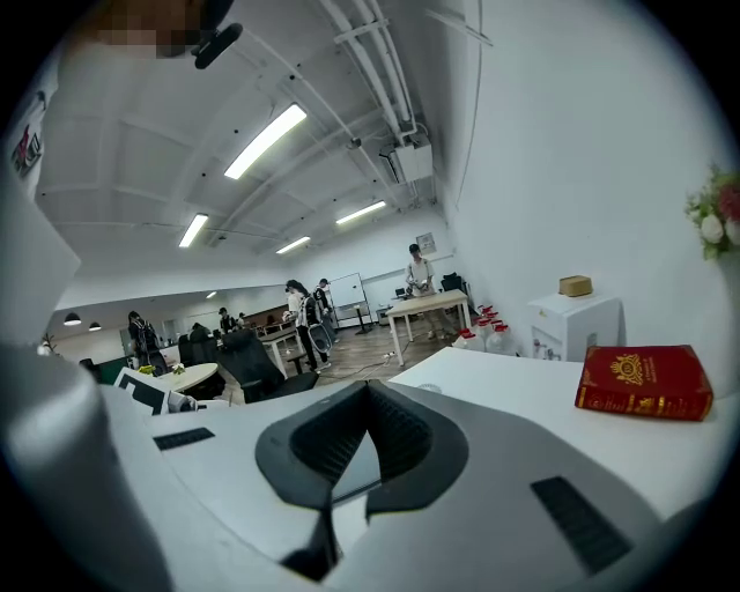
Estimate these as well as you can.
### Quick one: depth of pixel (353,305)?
563.6 cm from the camera.

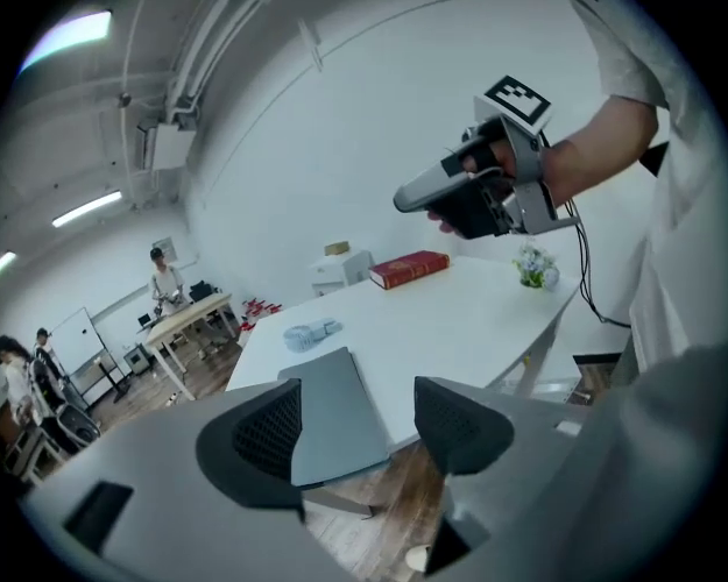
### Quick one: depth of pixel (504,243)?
72.0 cm from the camera.

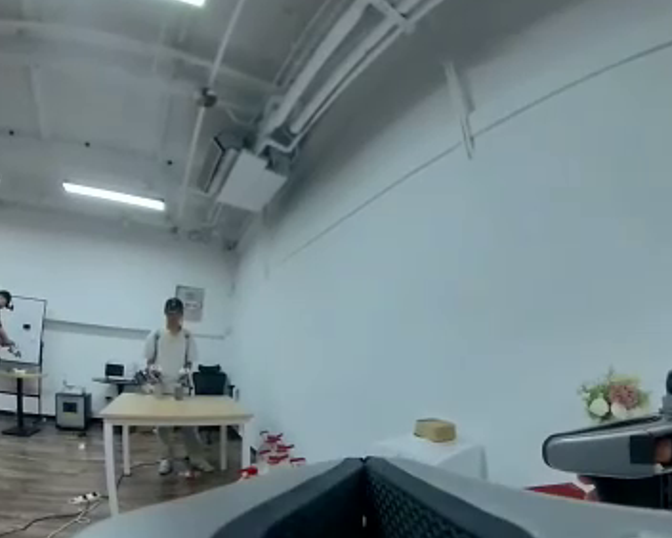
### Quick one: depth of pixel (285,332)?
270.8 cm from the camera.

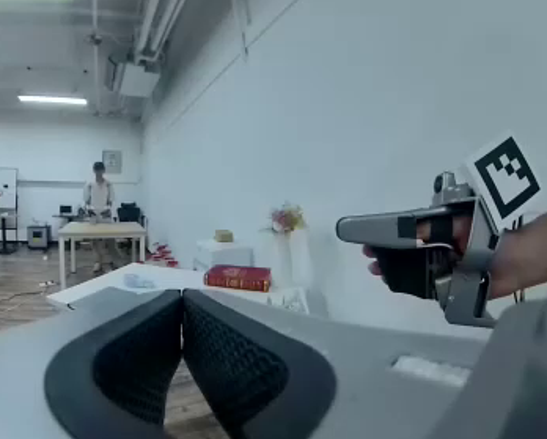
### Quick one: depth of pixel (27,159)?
314.8 cm from the camera.

